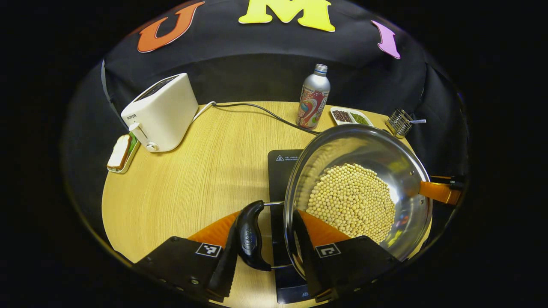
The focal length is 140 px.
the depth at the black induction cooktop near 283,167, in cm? About 19.6 cm.
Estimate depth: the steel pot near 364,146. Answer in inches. About 7.3 in.
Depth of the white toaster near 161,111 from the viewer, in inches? About 7.7 in.
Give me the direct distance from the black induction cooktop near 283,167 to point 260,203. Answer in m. About 0.078 m.
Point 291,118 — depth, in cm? About 35.4 cm.
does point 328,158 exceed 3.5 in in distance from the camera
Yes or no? Yes.
